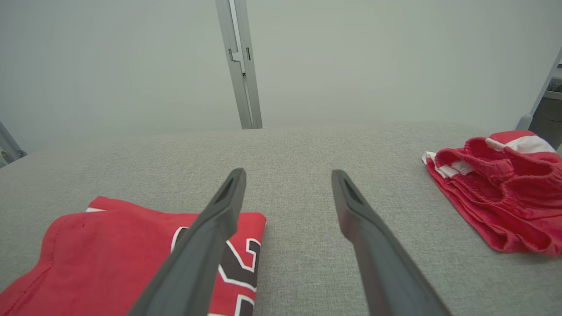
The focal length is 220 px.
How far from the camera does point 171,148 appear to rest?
1.341 feet

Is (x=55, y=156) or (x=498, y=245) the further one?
(x=55, y=156)

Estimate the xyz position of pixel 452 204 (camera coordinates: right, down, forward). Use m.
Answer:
(0.193, 0.053, 0.240)

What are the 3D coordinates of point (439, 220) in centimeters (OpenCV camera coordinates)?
(16.6, 6.7, 22.3)

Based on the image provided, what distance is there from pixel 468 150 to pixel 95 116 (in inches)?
41.75

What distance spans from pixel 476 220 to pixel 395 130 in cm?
23.0

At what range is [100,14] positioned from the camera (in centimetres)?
60.7

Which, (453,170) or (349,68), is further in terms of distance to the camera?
(349,68)

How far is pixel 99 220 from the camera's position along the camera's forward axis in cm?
18.7

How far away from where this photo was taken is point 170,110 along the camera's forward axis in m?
0.759

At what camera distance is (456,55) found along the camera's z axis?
25.24 inches

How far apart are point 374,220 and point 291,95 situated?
2.247ft

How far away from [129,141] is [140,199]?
0.826ft

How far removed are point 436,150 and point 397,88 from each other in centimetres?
43.8

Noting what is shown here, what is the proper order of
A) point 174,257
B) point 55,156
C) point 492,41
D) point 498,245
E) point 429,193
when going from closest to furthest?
point 174,257 → point 498,245 → point 429,193 → point 55,156 → point 492,41

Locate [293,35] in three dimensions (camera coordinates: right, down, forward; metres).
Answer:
(0.037, -0.356, 0.630)

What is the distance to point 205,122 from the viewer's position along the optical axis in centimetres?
77.9

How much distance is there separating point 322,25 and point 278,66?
0.169 meters

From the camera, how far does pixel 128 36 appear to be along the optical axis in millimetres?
638

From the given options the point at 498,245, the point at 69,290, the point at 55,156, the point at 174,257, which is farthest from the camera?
the point at 55,156

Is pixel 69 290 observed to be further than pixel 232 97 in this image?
No

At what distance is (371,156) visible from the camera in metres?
0.331

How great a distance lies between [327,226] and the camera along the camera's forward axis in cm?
22.7
